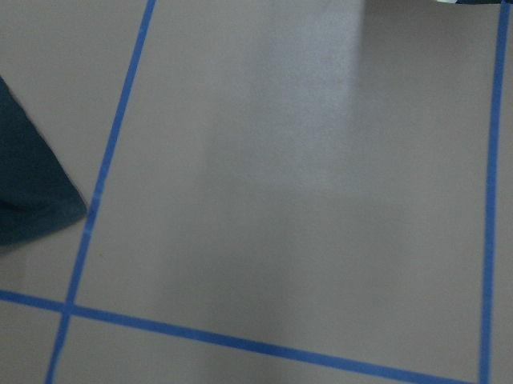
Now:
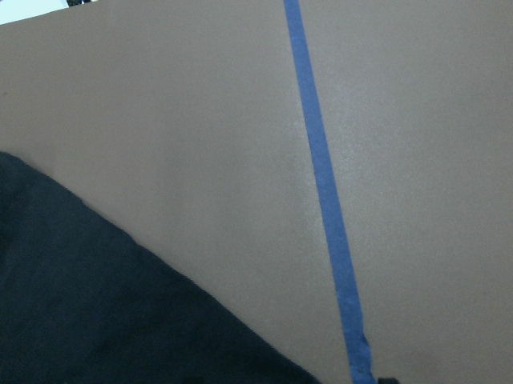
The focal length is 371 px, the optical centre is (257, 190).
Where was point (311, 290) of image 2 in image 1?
[94, 156]
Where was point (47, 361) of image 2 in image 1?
out of view
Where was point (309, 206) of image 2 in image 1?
[109, 121]
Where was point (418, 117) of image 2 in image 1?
[176, 94]
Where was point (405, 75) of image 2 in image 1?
[184, 70]
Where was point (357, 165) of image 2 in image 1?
[138, 109]
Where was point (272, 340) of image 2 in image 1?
[71, 170]
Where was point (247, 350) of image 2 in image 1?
[59, 171]
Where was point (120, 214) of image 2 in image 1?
[26, 97]
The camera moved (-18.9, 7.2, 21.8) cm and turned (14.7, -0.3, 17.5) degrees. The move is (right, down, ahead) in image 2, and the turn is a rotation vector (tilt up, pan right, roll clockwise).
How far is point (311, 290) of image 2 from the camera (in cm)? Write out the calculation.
In image 1: (94, 156)
Lens distortion: small
With the camera's turn undone = (94, 156) rotated by (-14.7, 0.3, -17.5) degrees = (104, 302)
Parallax in x = 104 - 311 = -207 px
Pixels from centre = 104 - 257 = -153 px
Depth = (focal length * move right - pixels from centre * move ahead) / parallax = (371 * (-18.9) - (-153) * 21.8) / (-207) = (-7011.9 - (-3335.4)) / (-207) = -3676.5 / (-207) = 17.8 cm
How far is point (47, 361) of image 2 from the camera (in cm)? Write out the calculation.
In image 1: out of view, so can't triangulate
Estimated depth ~ 18.1 cm
